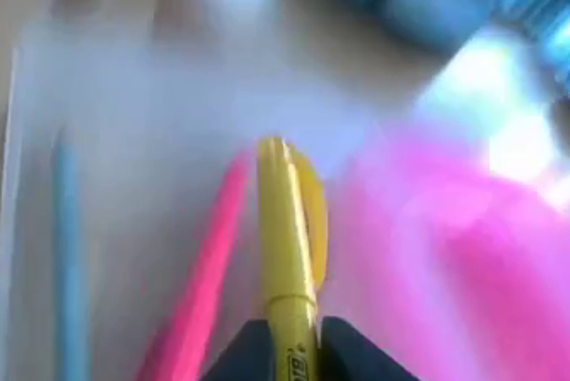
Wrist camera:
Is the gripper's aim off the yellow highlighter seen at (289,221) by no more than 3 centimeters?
Yes
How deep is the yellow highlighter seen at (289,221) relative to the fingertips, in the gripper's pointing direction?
0.017 meters
